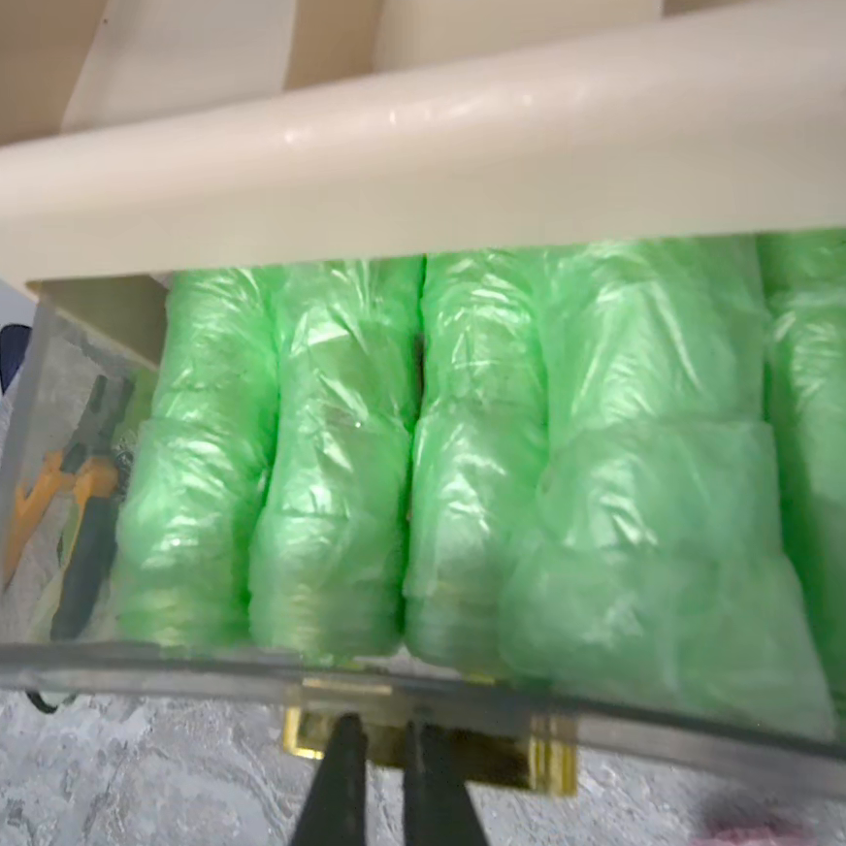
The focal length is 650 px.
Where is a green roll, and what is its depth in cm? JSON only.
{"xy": [346, 313], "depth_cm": 12.7}
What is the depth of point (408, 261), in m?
0.129
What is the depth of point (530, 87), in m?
0.086
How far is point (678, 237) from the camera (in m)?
0.103
